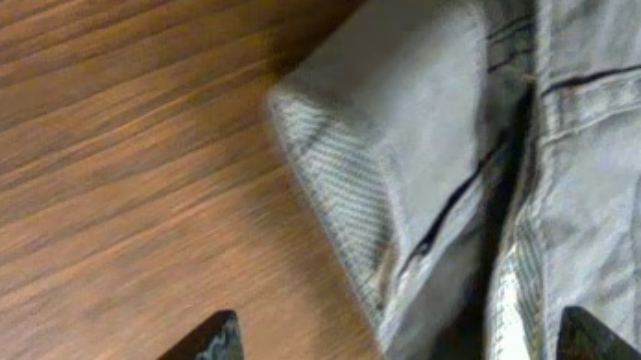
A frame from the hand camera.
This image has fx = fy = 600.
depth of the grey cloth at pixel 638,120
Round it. 6 inches.
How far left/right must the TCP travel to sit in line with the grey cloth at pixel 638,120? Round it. 2 inches right.
